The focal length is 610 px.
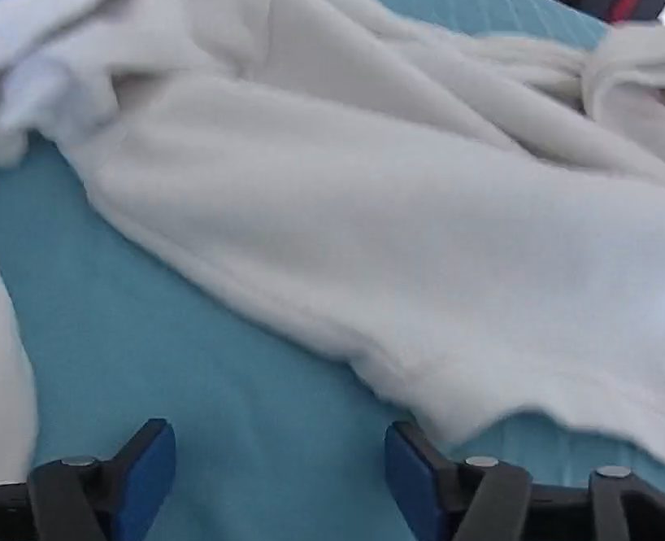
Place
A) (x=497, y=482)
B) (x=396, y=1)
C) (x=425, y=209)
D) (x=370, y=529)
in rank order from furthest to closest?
1. (x=396, y=1)
2. (x=425, y=209)
3. (x=370, y=529)
4. (x=497, y=482)

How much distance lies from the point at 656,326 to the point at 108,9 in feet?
0.75

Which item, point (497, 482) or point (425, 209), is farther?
point (425, 209)

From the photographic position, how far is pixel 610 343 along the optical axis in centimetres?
19.0

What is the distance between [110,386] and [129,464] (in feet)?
0.21

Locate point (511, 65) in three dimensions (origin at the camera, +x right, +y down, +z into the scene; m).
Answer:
(0.090, -0.101, 0.281)

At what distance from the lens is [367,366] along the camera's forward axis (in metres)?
0.17

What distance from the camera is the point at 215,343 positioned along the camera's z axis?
17.7 cm

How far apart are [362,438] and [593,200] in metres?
0.10

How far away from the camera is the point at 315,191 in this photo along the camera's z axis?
0.18m

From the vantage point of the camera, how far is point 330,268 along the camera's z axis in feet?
0.60

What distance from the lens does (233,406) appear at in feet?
0.54

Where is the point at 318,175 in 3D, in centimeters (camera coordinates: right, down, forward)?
(-0.4, -2.9, 18.6)

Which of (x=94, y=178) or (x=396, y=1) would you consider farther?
(x=396, y=1)

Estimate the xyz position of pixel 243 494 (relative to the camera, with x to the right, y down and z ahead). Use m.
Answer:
(-0.023, 0.058, 0.150)

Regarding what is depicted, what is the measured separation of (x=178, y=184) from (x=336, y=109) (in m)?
0.06

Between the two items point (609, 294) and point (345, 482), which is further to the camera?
point (609, 294)

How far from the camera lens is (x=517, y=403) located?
0.17 meters

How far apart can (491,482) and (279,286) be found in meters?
0.10

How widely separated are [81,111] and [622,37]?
0.27 metres

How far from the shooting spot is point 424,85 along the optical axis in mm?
222

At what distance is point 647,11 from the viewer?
3.249ft

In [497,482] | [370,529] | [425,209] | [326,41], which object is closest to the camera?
[497,482]
